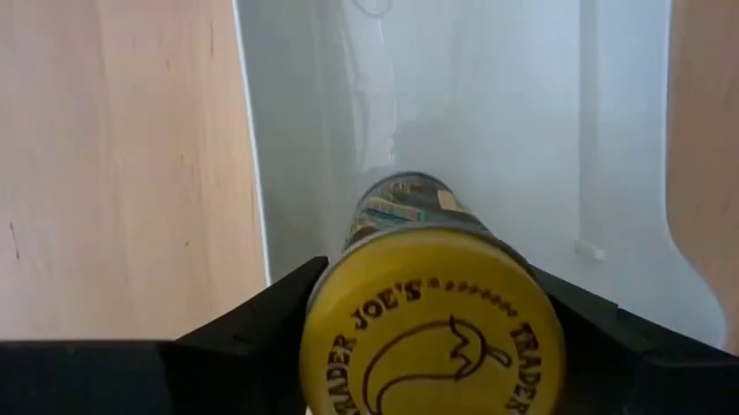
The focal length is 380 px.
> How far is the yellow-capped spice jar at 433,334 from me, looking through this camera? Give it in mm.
Approximately 66 millimeters
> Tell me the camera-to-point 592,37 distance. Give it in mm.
Approximately 173 millimeters
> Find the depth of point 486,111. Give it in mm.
Approximately 182 millimeters
